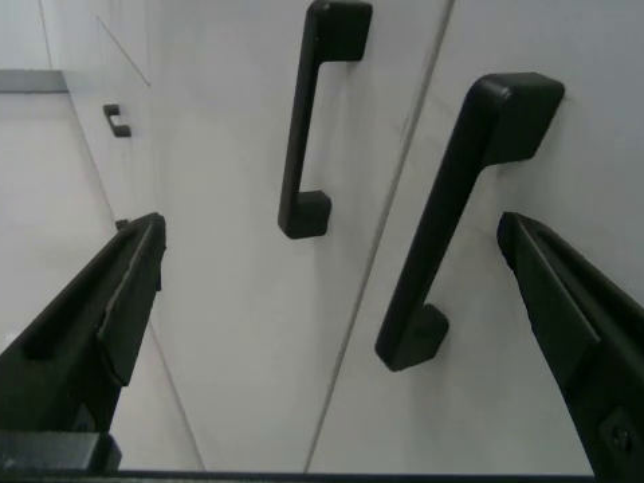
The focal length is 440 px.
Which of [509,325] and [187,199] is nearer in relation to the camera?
[509,325]

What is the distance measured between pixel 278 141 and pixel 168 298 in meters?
0.41

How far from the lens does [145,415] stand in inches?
28.86

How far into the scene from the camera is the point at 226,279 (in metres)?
0.37

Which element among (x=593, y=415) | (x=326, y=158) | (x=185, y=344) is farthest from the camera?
(x=185, y=344)

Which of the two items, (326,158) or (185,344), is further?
(185,344)

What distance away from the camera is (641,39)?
0.10 m

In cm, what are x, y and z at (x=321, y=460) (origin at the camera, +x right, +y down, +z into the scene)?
(-0.1, 13.9, 28.0)

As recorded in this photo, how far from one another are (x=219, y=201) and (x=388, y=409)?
0.703 feet

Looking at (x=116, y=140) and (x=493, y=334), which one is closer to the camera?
(x=493, y=334)

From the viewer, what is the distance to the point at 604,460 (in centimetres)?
8.4

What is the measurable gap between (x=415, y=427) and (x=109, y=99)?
2.529ft

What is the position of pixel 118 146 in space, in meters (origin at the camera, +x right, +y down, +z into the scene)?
(-0.356, -0.166, 0.752)

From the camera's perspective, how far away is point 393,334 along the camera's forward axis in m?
0.16

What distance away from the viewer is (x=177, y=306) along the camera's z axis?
1.809 ft

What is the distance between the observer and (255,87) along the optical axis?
0.864 feet

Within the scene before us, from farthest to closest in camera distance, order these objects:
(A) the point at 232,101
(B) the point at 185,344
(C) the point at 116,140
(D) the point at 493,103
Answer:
(C) the point at 116,140, (B) the point at 185,344, (A) the point at 232,101, (D) the point at 493,103

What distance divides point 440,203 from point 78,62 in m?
1.22

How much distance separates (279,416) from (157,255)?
0.24 metres

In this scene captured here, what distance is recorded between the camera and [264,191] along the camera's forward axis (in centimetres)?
27.8

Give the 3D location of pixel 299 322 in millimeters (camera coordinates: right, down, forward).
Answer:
(-14, 50, 269)

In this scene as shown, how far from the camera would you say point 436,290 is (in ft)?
0.56

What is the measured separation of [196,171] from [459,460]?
31.1cm
